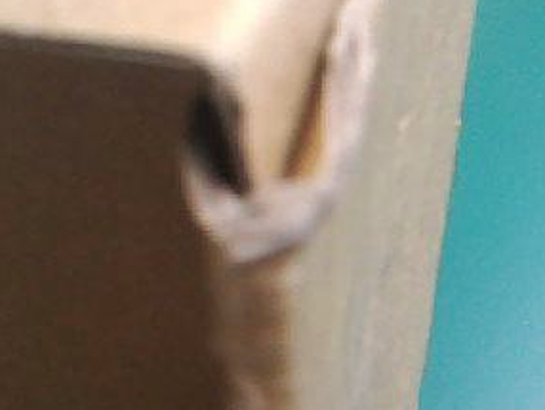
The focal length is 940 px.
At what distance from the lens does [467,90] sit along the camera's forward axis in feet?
1.10

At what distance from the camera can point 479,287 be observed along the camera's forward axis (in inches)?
11.08

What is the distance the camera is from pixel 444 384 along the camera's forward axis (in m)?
0.26

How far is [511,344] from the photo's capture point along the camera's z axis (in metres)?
0.27

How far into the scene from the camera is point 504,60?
343 mm
